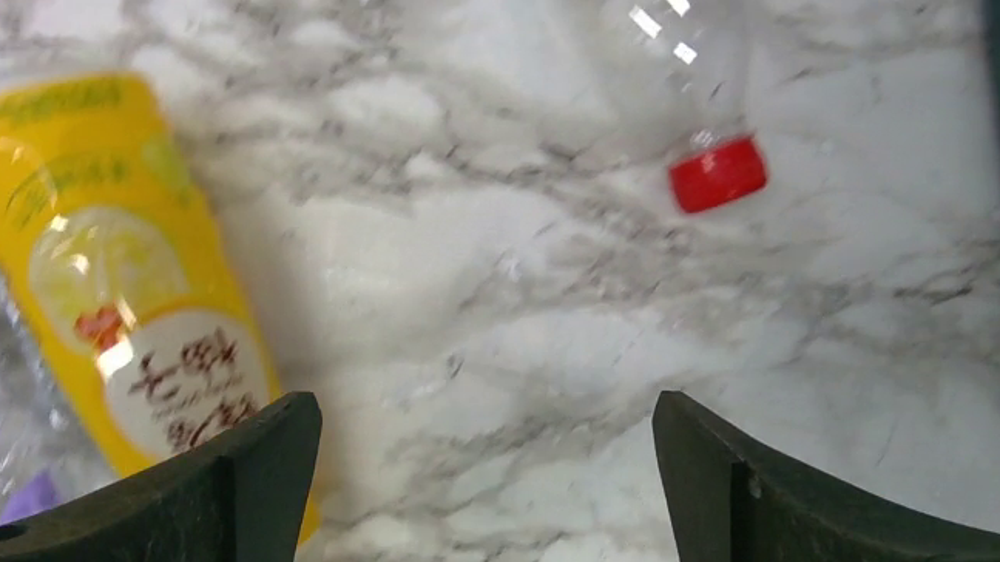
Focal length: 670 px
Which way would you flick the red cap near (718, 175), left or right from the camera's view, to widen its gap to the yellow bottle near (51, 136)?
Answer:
right
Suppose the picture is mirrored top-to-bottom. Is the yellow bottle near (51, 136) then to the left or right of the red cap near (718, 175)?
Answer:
left
